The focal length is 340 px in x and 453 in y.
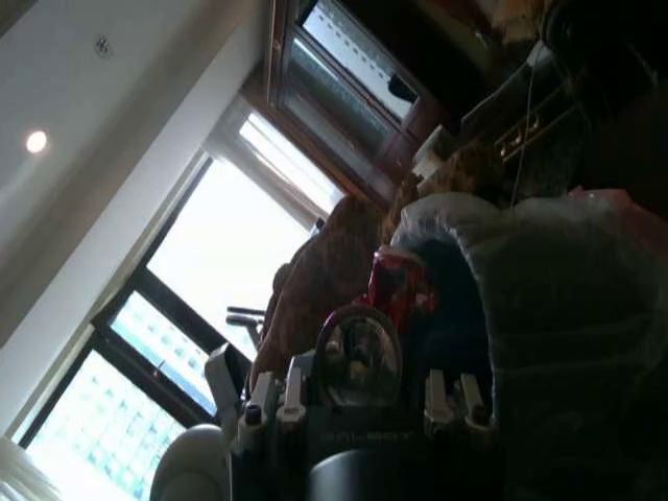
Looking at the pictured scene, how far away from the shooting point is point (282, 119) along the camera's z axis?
336.9cm

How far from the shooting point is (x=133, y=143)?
226.9cm

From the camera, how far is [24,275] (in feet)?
6.57

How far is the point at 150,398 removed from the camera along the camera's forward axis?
2.76 metres

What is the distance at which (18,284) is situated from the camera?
1992 mm

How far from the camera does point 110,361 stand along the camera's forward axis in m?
2.74

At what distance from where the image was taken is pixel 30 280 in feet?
6.59
